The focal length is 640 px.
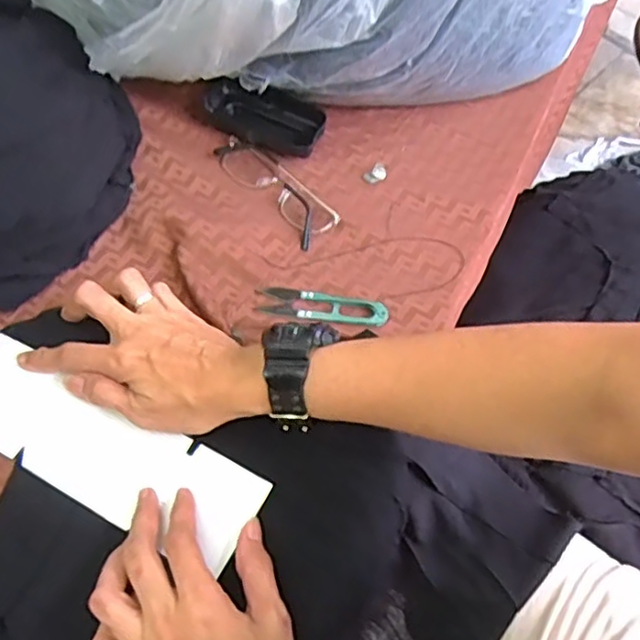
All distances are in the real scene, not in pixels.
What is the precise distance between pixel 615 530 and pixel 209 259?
40.0cm

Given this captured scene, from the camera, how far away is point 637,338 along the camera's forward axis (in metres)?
0.334

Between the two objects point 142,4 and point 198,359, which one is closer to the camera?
point 198,359

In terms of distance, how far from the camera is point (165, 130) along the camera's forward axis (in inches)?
22.89

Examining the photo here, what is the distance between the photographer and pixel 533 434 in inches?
13.96

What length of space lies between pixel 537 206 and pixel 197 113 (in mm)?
378

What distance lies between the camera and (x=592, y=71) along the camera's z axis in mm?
1315

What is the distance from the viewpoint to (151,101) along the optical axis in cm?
59.4

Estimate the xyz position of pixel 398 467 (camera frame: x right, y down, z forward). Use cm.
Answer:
(5.4, 10.2, 44.5)

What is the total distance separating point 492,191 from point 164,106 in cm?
30.9

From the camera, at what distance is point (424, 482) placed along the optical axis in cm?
51.5

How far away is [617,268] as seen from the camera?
64.3cm

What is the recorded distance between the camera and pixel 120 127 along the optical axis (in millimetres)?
552

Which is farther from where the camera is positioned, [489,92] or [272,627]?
[489,92]

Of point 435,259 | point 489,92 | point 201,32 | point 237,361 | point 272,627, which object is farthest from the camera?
point 489,92

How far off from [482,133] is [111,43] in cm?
33.4

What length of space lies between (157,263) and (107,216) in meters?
0.054

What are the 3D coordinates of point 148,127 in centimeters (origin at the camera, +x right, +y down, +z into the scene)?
(-15.5, -17.4, 58.1)

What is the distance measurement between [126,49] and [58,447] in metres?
0.304

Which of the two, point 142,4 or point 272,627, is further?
point 142,4

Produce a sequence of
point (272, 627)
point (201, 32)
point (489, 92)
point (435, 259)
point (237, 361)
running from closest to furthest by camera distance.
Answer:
point (272, 627), point (237, 361), point (201, 32), point (435, 259), point (489, 92)

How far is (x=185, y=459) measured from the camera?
0.435 metres

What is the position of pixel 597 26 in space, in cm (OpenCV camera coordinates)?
(38.8, -41.1, 89.8)
